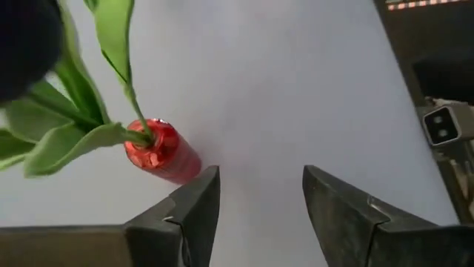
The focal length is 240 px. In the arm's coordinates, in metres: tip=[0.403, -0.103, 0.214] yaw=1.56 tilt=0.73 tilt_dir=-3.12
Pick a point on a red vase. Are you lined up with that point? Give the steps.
Red vase: pixel (170, 159)
Going straight down, the gripper lands at: (251, 212)
Offset right in the picture ≈ -0.077 m
Offset up in the picture ≈ 0.039 m
Picture right, in the arm's axes = (cos(yaw), sin(yaw)) = (cos(1.56), sin(1.56)) = (0.011, 1.000)
Picture up, in the arm's axes = (-sin(yaw), cos(yaw)) = (-1.000, 0.011)
Move = offset right * picture right + offset up * picture up = -0.077 * (0.011, 1.000) + 0.039 * (-1.000, 0.011) = (-0.040, -0.077) m
Goal = tip + move = (0.403, -0.103) + (-0.040, -0.077) = (0.363, -0.180) m
Length of the move = sqrt((-0.040)^2 + (-0.077)^2) = 0.087 m
Lined up (within 0.02 m)? 0.087 >= 0.02, so no
